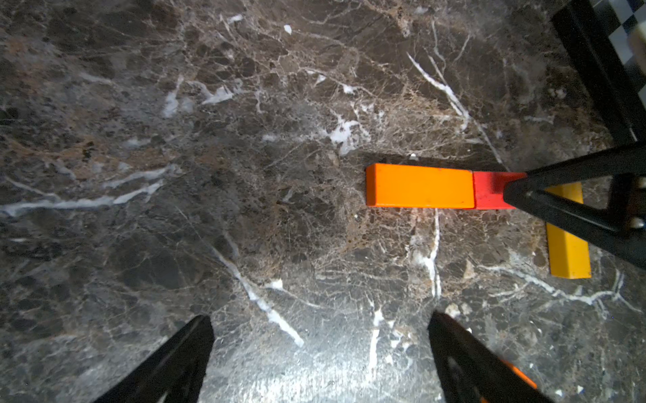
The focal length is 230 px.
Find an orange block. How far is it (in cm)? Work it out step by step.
Location: (398, 185)
Edge pixels: (419, 207), (420, 166)
Size in pixels = √((420 − 419)² + (207 − 166)²) = 41 px
True size ≈ 2.9 cm
Distance from the camera = focal length × true size ÷ size in pixels = 230 × 2.9 ÷ 41 = 16.3 cm
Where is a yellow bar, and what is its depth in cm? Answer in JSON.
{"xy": [568, 249], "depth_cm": 20.4}
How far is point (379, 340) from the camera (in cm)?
16.5
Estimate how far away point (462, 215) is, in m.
0.196
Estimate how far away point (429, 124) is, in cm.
19.6
